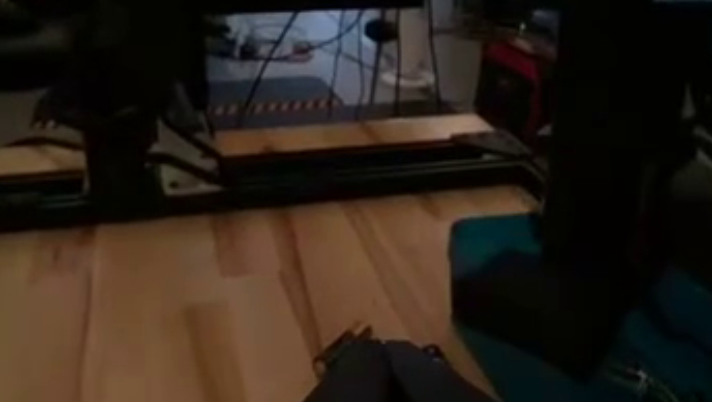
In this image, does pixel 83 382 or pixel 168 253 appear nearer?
pixel 83 382

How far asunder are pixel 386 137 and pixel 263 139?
12.6 centimetres

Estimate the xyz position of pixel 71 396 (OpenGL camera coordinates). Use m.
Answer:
(-0.165, -0.113, -0.369)

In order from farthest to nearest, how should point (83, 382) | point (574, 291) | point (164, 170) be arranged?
point (164, 170), point (83, 382), point (574, 291)

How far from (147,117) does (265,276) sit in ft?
0.530

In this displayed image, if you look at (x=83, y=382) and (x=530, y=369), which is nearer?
(x=530, y=369)

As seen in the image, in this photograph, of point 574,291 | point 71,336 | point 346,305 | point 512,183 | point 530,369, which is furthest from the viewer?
point 512,183

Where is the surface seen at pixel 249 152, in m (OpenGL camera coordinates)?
(-0.105, 0.046, -0.653)

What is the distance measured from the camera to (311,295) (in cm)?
47.1

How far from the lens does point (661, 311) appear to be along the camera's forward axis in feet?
1.361

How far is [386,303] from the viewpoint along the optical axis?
46.8 cm

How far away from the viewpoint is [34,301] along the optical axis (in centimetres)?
44.7

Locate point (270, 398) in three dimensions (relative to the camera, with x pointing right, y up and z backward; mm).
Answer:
(-50, -114, -378)

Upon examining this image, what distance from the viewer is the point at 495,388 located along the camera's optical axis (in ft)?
1.280

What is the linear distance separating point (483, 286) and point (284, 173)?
33.9 centimetres

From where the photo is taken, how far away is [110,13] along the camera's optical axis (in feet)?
1.542

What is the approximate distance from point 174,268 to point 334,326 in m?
0.136

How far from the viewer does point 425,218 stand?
0.579 meters

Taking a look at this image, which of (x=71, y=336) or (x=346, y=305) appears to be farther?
(x=346, y=305)

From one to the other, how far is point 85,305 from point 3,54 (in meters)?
0.465

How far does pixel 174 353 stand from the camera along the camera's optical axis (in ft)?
1.341

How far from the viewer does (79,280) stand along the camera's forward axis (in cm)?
47.3

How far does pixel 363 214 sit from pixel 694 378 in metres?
0.285
